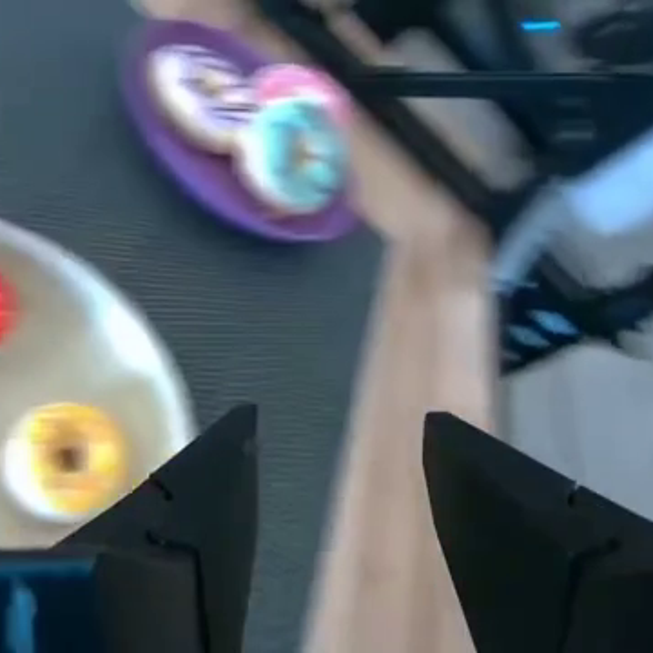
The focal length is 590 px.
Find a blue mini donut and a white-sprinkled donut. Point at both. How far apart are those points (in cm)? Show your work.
Blue mini donut: at (294, 144), depth ~ 44.6 cm
White-sprinkled donut: at (202, 87), depth ~ 42.9 cm
Offset in the image plane ~ 7.7 cm
Depth offset = 44.6 - 42.9 = 1.7 cm
Distance = sqrt(offset in the image plane**2 + depth offset**2) = sqrt(7.7**2 + 1.7**2) = 7.9 cm
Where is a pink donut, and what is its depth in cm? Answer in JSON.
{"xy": [282, 80], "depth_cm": 46.7}
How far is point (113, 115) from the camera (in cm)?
43.2
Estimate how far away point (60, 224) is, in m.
0.34
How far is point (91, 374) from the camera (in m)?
0.29
